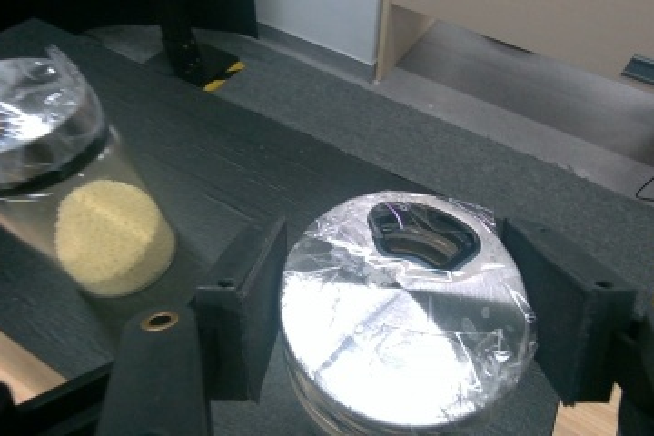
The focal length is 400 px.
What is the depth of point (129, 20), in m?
1.47
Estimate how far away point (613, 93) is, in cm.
194.9
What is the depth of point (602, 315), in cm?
7.0
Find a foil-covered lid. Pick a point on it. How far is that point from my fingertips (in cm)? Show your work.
Where the fingertips would meet: at (390, 242), depth ≈ 11.2 cm
Foil-covered lid: at (402, 327), depth ≈ 7.7 cm
Ahead = object depth − fingertip depth = 7.7 − 11.2 = -3.5 cm
Right of the fingertips ≈ 0.0 cm
Down from the fingertips ≈ 1.5 cm
Straight-line distance = √(ahead² + right² + down²) = √((-3.5)² + 0.0² + 1.5²) = 3.8 cm
